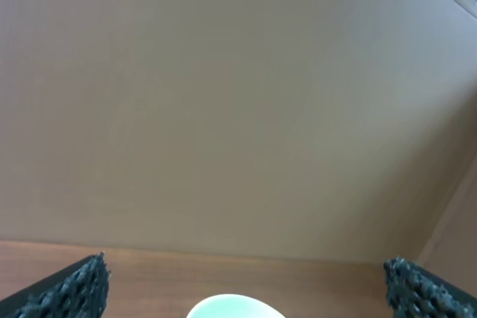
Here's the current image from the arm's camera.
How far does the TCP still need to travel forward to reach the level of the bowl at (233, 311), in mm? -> For the fingertips to be even with the bowl at (233, 311), the arm must advance 231 millimeters.
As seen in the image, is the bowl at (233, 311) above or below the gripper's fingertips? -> The bowl at (233, 311) appears below the gripper's fingertips in the image.
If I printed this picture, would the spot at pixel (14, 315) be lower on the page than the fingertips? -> Yes.
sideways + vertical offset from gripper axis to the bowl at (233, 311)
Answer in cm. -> In gripper coordinates, pointing the fingers straight at the bowl at (233, 311) calls for a shift of 3.0 centimeters to the left and 31.1 centimeters down.
